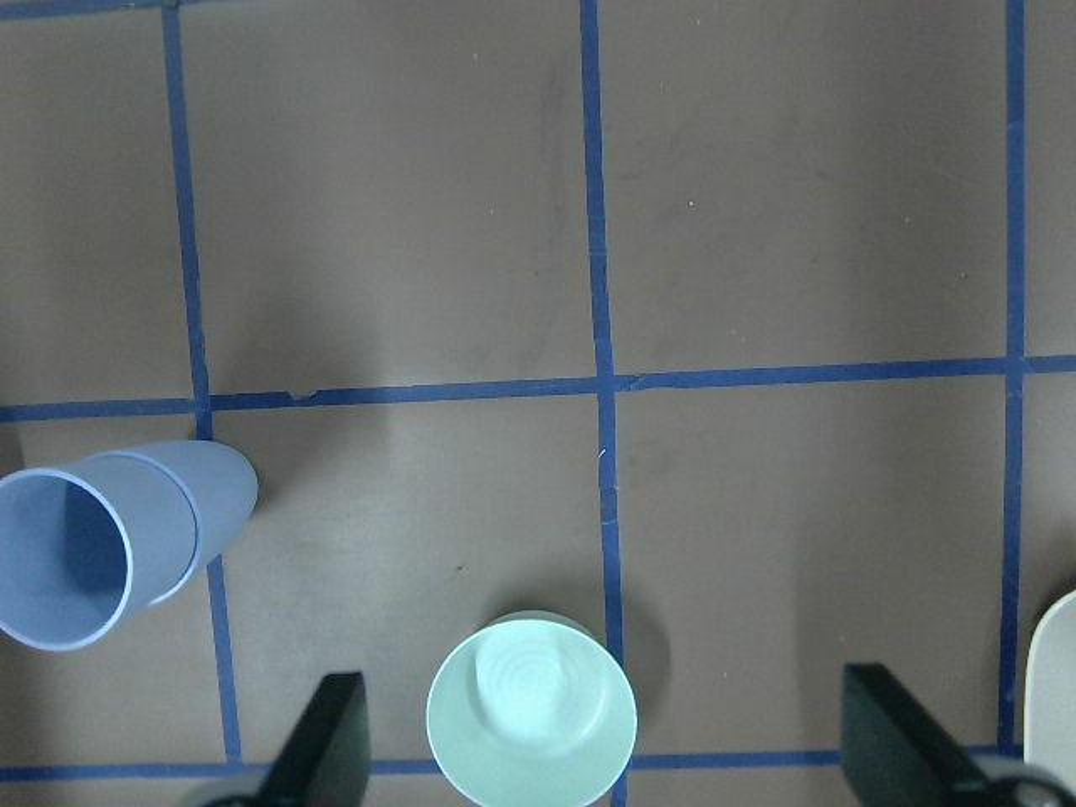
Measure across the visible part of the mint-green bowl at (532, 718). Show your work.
Real span: about 11.8 cm
Edges: (427, 709), (634, 709)
Span in pixels = 634 - 427 = 207 px
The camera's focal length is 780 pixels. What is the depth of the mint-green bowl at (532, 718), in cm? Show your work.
Depth = focal length * real span / span in pixels = 780 * 11.8 / 207 = 44.5 cm
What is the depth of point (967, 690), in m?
0.47
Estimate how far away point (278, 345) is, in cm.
46.9
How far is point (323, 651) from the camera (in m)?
0.49
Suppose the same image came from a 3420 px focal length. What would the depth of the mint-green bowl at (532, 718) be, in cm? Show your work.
Depth = focal length * real span / span in pixels = 3420 * 11.8 / 207 = 195.0 cm
